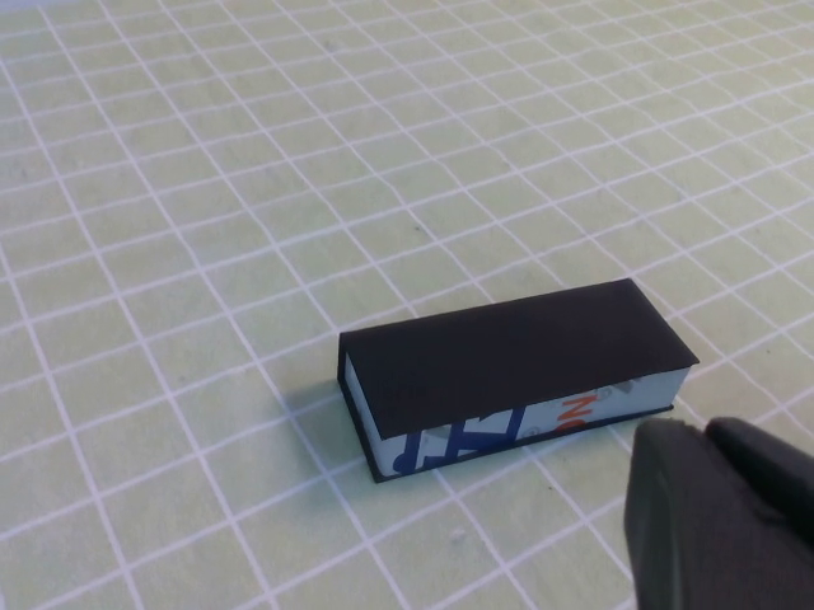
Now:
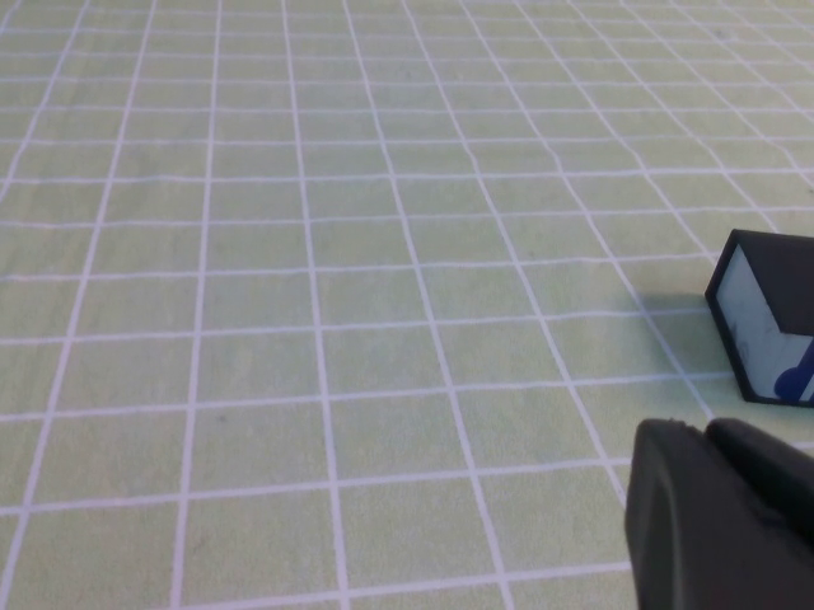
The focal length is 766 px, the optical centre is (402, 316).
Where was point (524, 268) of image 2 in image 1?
[177, 399]
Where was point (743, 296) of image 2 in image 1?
[357, 394]
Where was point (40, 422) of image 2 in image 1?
out of view
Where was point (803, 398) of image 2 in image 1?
[417, 467]
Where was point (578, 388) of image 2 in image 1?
[239, 522]
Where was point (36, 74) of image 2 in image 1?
out of view
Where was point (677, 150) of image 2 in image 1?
[302, 210]
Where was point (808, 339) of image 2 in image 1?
[403, 436]
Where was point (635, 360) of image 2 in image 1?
[285, 472]
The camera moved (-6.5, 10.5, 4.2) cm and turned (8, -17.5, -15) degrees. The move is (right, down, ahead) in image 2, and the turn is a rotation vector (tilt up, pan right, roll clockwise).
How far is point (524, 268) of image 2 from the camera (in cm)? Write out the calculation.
In image 1: (177, 399)
Lens distortion: small
Without the rotation = (177, 399) rotated by (-8, 17.5, 15) degrees = (386, 473)
Parallax in y = 473 - 268 = 205 px
Pixels from centre = 473 - 316 = 157 px
Depth = (focal length * move down - pixels from centre * move ahead) / parallax = (766 * 10.5 - 157 * 4.2) / 205 = (8043 - 659.4) / 205 = 7383.6 / 205 = 36.0 cm
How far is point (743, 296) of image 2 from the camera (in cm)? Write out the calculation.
In image 1: (357, 394)
Lens distortion: small
Without the rotation = (357, 394) rotated by (-8, 17.5, 15) degrees = (560, 524)
Parallax in y = 524 - 296 = 228 px
Pixels from centre = 524 - 316 = 208 px
Depth = (focal length * move down - pixels from centre * move ahead) / parallax = (766 * 10.5 - 208 * 4.2) / 228 = (8043 - 873.6) / 228 = 7169.4 / 228 = 31.4 cm
